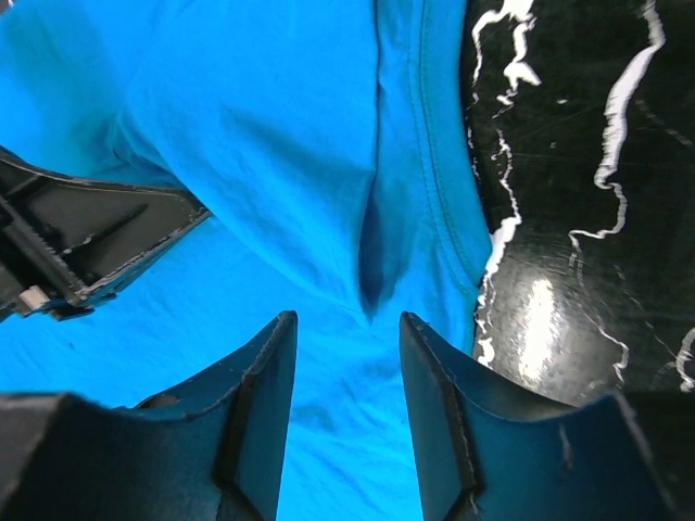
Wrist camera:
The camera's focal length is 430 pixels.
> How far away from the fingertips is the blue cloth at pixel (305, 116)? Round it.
4 inches
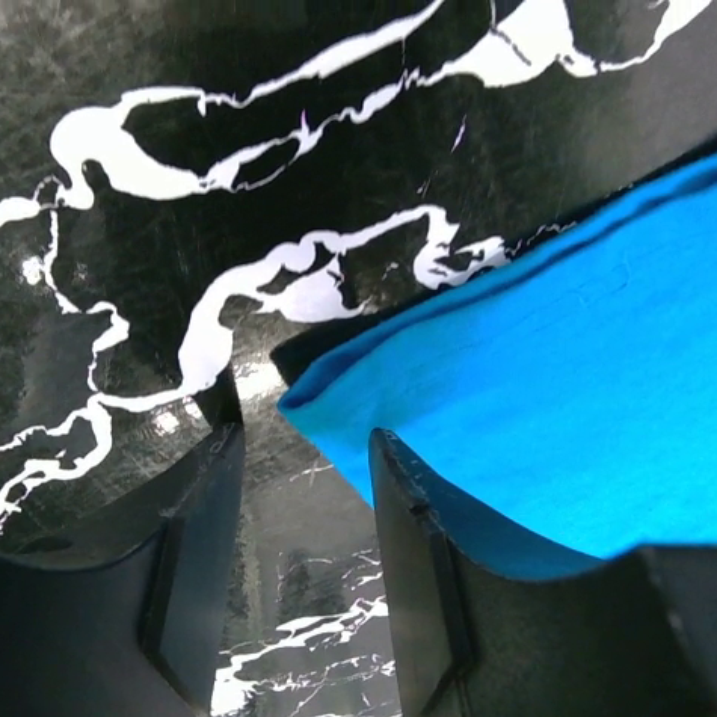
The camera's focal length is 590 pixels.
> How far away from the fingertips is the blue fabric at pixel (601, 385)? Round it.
3 inches
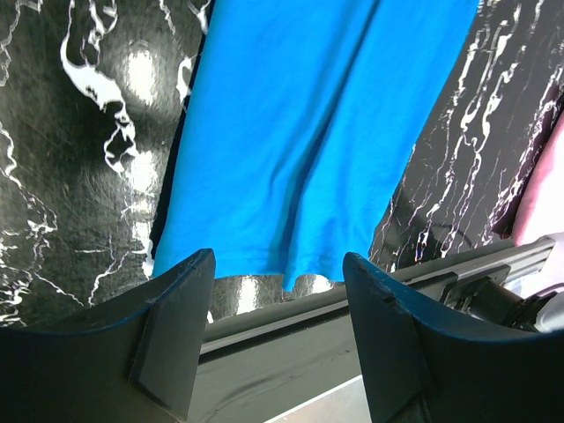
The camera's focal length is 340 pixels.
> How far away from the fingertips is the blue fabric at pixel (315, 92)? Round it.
5 inches
